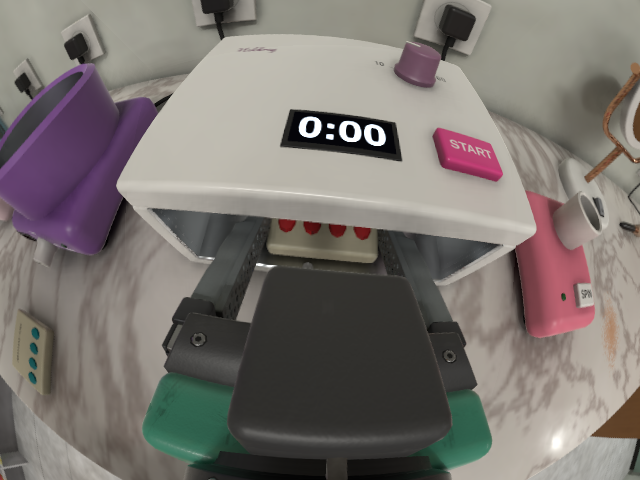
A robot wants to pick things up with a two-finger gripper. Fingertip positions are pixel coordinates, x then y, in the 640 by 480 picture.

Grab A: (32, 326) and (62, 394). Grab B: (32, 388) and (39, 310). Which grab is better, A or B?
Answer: B

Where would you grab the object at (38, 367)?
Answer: [[45, 316], [48, 400]]

